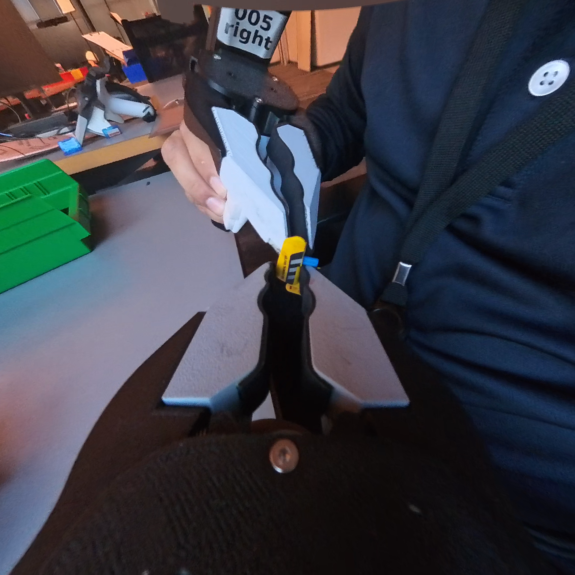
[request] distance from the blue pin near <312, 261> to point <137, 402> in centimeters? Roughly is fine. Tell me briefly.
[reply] Roughly 9 centimeters in a straight line.
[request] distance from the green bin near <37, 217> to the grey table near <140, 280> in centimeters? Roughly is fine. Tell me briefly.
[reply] Roughly 16 centimeters in a straight line.
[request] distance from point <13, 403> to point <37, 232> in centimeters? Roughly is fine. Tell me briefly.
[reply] Roughly 23 centimeters in a straight line.
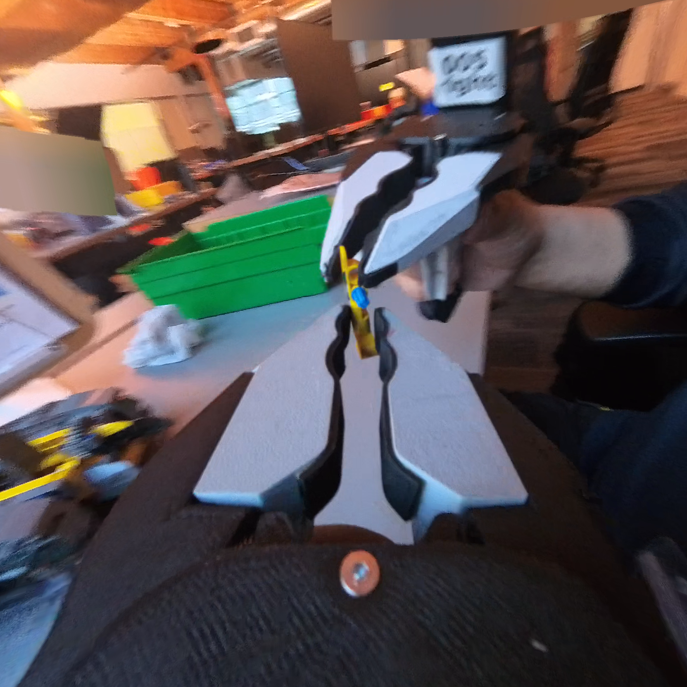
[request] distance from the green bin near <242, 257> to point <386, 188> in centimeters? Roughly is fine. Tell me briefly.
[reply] Roughly 35 centimeters in a straight line.
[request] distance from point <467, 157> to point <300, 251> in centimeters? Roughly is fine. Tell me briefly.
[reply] Roughly 32 centimeters in a straight line.
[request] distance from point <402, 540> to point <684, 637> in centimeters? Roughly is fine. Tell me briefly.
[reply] Roughly 12 centimeters in a straight line.
